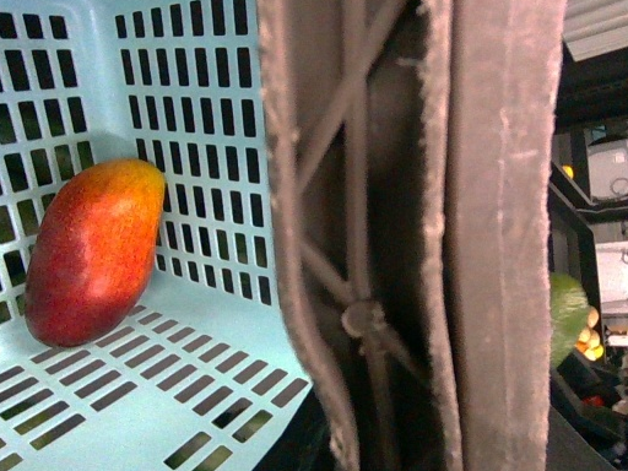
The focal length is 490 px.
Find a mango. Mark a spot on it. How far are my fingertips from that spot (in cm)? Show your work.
Where the fingertips would meet: pixel (412, 336), depth: about 10.2 cm
Mango: pixel (93, 250), depth: about 27.8 cm
Ahead = object depth - fingertip depth = 27.8 - 10.2 = 17.6 cm
Right of the fingertips: about -16.6 cm
Down from the fingertips: about -1.2 cm
Distance = sqrt(ahead^2 + right^2 + down^2) = sqrt(17.6^2 + (-16.6)^2 + (-1.2)^2) = 24.2 cm
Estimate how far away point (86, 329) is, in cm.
28.7
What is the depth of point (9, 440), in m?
0.244
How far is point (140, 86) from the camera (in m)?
0.310
